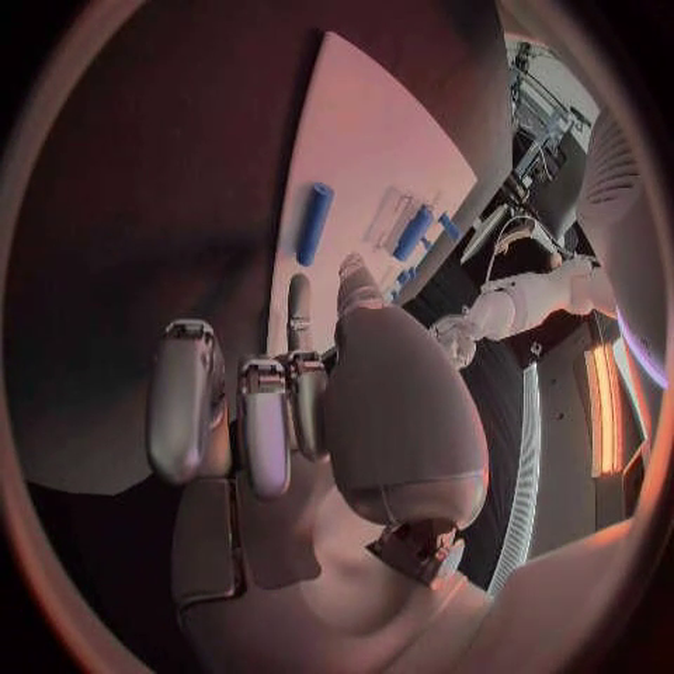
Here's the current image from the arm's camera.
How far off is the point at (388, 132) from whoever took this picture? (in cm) I'd estimate 10.6 centimeters.
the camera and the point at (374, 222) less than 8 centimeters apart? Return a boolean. false
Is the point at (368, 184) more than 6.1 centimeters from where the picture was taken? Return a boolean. true
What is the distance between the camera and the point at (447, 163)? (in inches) Roughly 6.7 inches.
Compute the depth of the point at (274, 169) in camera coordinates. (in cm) Around 8.8 centimeters.
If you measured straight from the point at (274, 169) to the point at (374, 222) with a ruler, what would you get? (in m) Around 0.122 meters.
